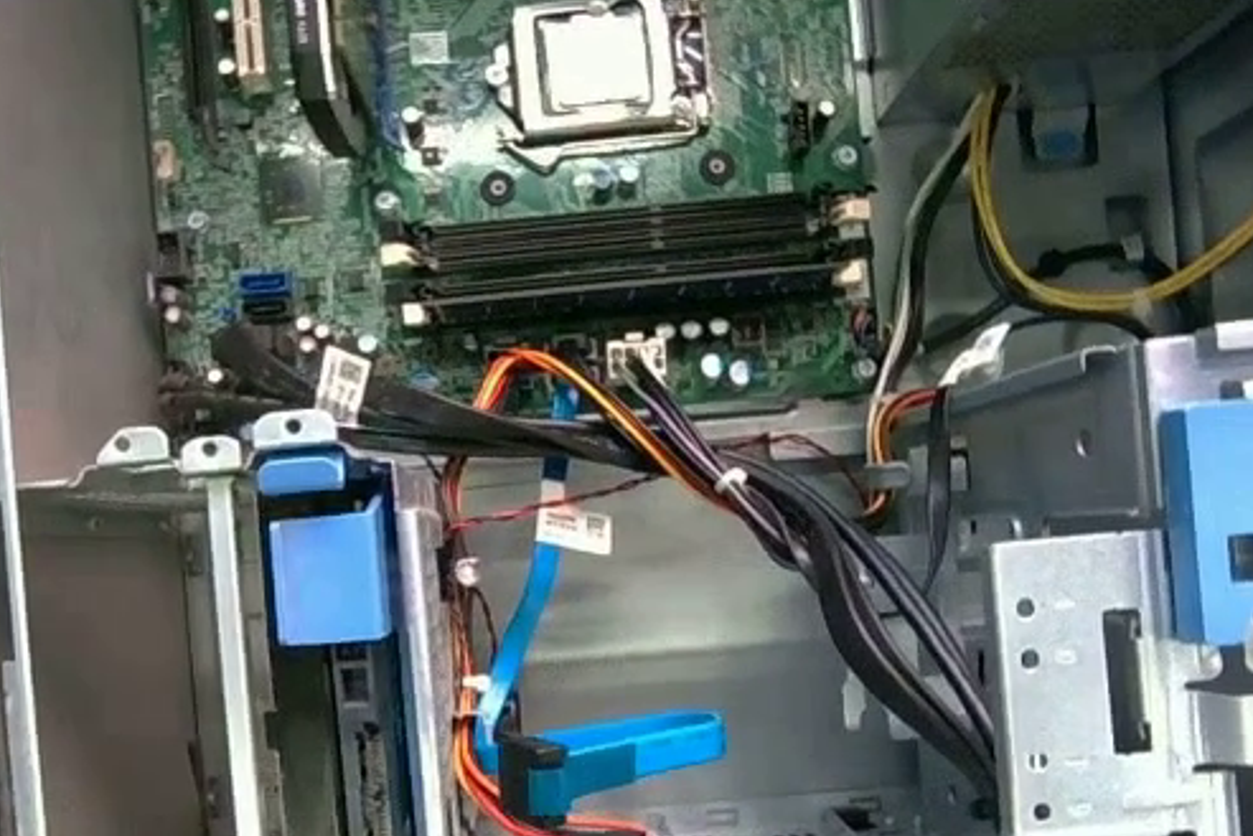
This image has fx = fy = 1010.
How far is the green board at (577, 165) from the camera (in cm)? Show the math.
Actual size ≈ 24.2 cm
Opposite edges: (156, 165), (867, 165)
Apparent size = 867 − 156 = 711 px
Distance from the camera = focal length × actual size / apparent size = 1010 × 24.2 / 711 = 34.4 cm
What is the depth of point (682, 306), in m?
0.338
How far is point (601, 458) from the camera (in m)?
0.292
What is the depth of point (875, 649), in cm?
23.7
